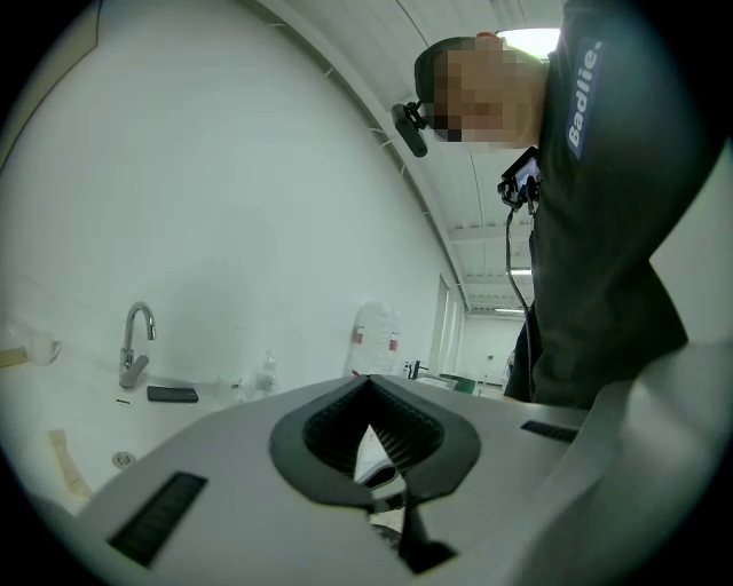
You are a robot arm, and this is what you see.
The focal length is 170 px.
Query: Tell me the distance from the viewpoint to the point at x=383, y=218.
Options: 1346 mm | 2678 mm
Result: 1346 mm
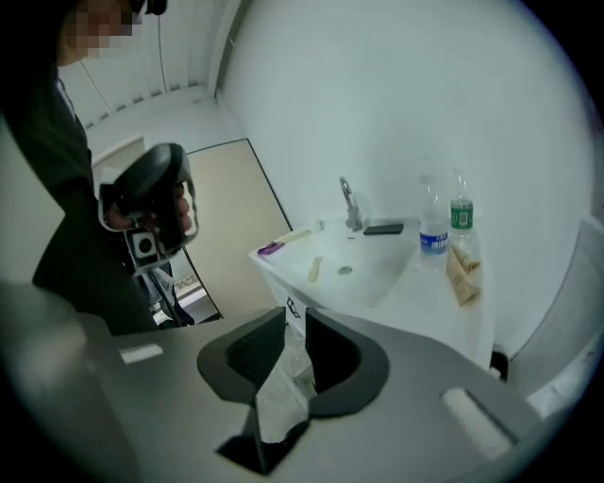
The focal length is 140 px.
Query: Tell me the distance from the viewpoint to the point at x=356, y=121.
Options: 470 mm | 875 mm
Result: 470 mm
